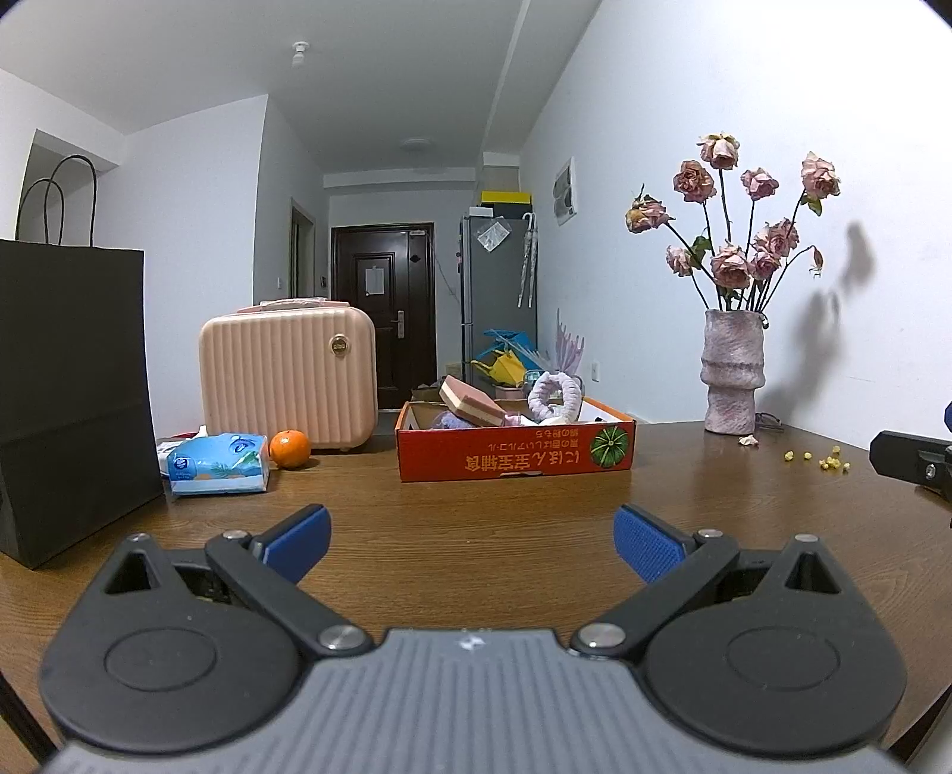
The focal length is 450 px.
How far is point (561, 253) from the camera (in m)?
2.62
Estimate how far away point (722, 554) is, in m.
0.08
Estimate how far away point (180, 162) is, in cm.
238.1
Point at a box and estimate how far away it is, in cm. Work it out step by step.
Position in the image: (596, 445)
Opposite edges: (397, 442), (634, 436)
Span in pixels = sqrt((634 - 397)^2 + (442 - 436)^2) = 237 px
Physical span ≈ 32.5 cm
Depth = focal length * physical span / span in pixels = 450 * 32.5 / 237 = 61.7 cm
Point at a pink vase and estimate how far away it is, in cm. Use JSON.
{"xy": [732, 361], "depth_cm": 73.6}
